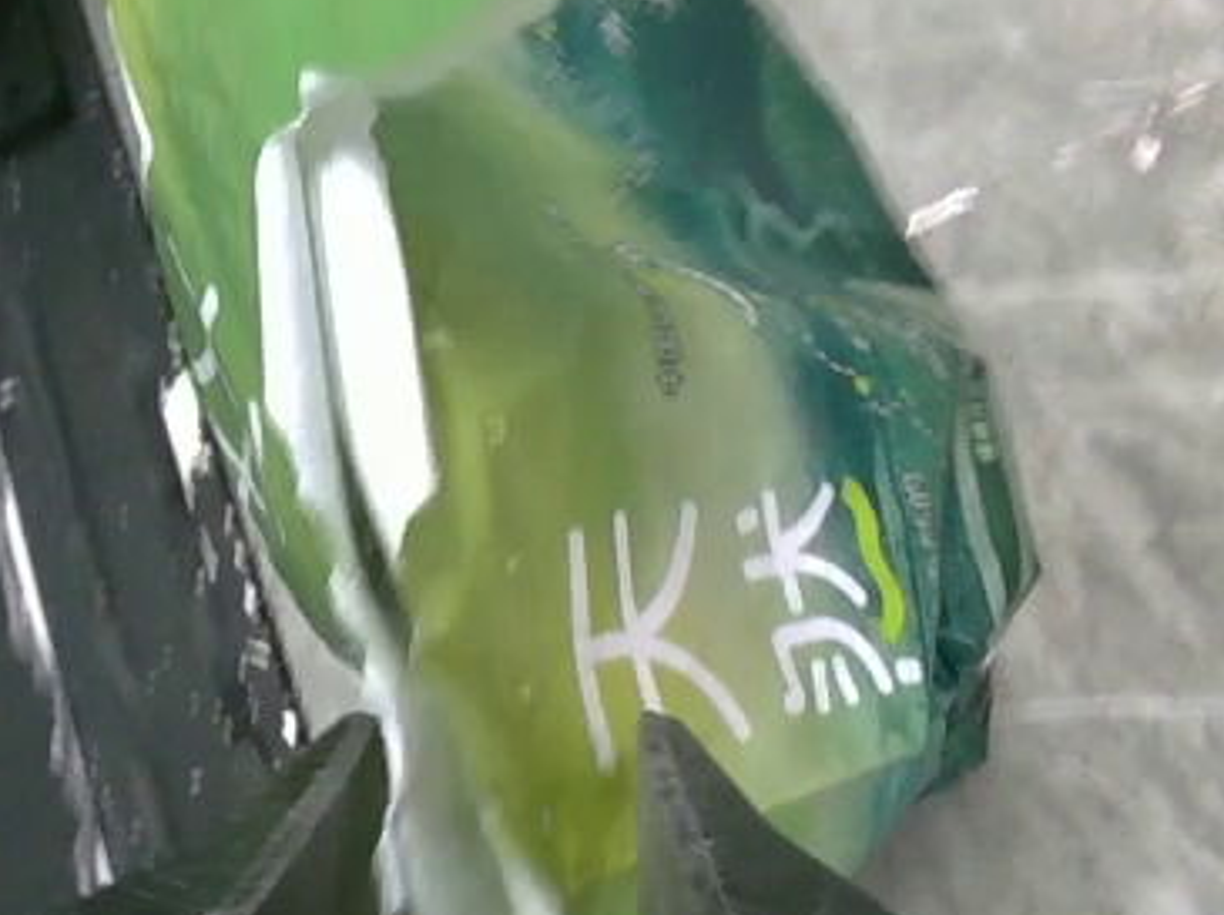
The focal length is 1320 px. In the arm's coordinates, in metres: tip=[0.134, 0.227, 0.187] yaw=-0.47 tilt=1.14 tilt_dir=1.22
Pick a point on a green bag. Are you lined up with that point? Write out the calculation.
Green bag: at (347, 1)
Where the gripper would land if it went straight down: (731, 839)
Error right in the image ≈ -0.001 m
Error up in the image ≈ 0.061 m
Image right, in the arm's axes = (cos(yaw), sin(yaw)) = (cos(-0.47), sin(-0.47)) = (0.892, -0.453)
Image up, in the arm's axes = (-sin(yaw), cos(yaw)) = (0.453, 0.892)
Move = error right × image right + error up × image up = -0.001 × (0.892, -0.453) + 0.061 × (0.453, 0.892) = (0.027, 0.055) m
Target = tip + move = (0.134, 0.227) + (0.027, 0.055) = (0.161, 0.282) m
Distance to move = √(0.027² + 0.055²) = 0.061 m
Lined up (within 0.02 m)? 0.061 ≥ 0.02, so no
